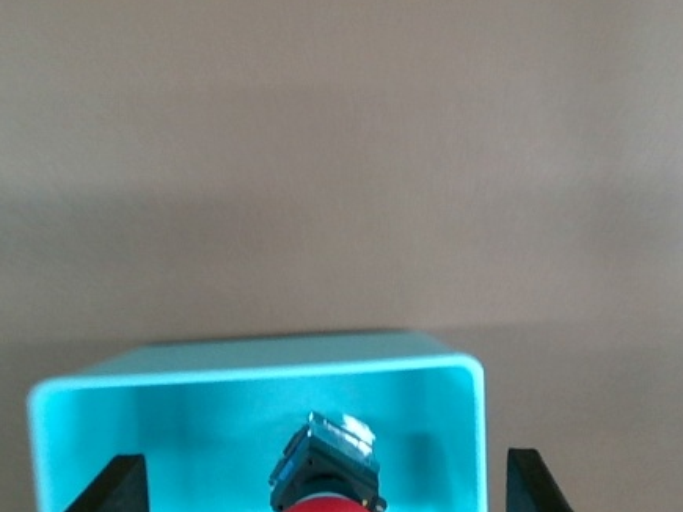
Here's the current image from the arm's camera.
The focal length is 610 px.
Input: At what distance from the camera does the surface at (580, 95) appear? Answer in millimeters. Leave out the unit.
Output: 260
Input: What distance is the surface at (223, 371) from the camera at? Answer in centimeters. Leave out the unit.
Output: 19.9
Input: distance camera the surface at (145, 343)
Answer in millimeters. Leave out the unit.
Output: 265
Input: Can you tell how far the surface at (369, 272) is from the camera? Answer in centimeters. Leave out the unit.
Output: 26.4
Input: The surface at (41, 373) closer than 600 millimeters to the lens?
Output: Yes
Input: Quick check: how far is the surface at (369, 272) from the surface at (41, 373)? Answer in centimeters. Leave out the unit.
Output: 14.6
